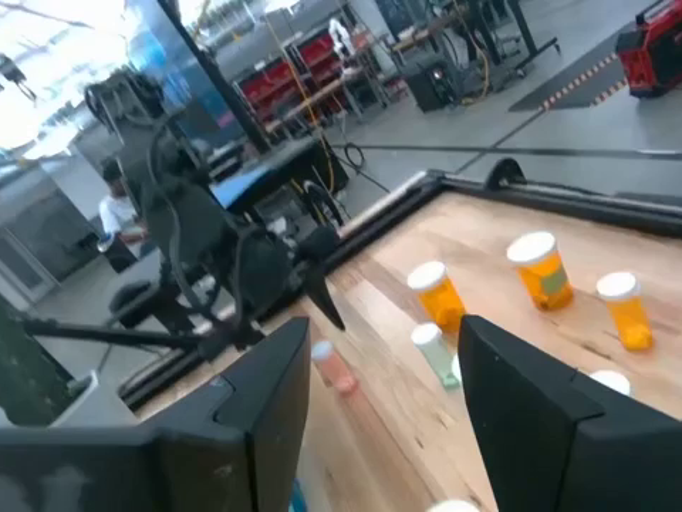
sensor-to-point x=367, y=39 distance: 533.6 centimeters
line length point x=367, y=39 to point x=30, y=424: 554.5 centimeters
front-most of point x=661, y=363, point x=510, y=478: point x=510, y=478
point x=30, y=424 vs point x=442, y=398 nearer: point x=442, y=398
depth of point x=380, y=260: 77.4 centimeters
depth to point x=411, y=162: 435.6 centimeters
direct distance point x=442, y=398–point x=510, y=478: 37.1 centimeters
